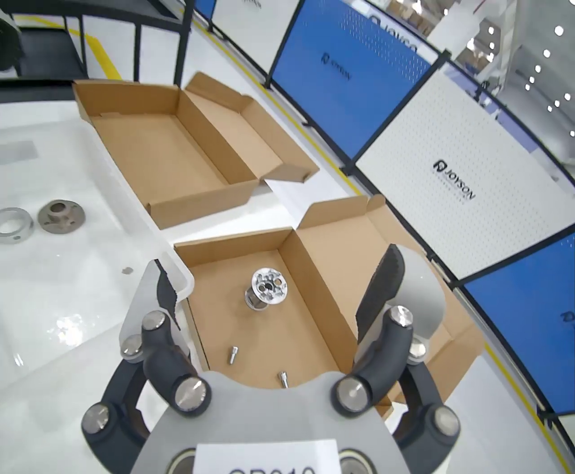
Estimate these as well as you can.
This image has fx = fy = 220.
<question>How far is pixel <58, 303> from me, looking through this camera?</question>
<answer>approx. 23.8 centimetres</answer>
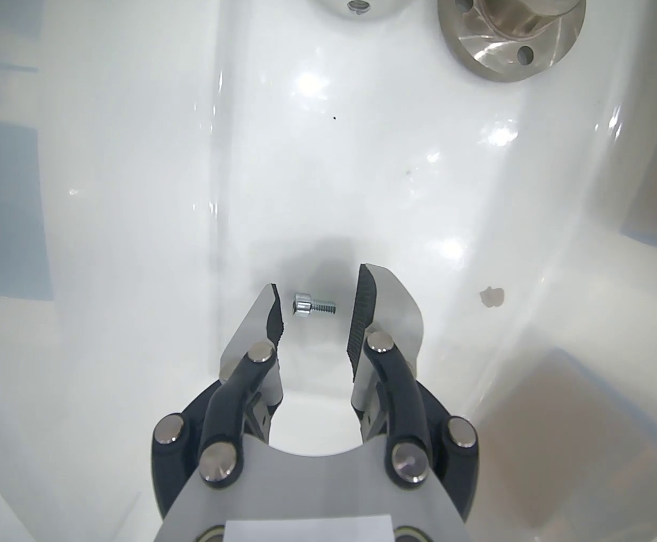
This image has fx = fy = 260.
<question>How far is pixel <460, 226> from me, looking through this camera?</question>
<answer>approx. 12.8 centimetres</answer>
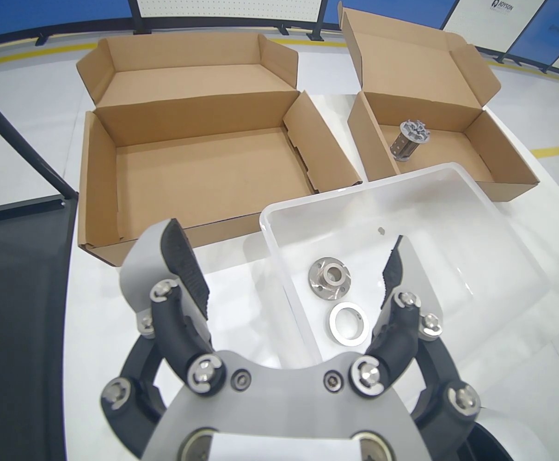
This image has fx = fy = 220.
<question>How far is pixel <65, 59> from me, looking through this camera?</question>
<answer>approx. 122.6 centimetres</answer>
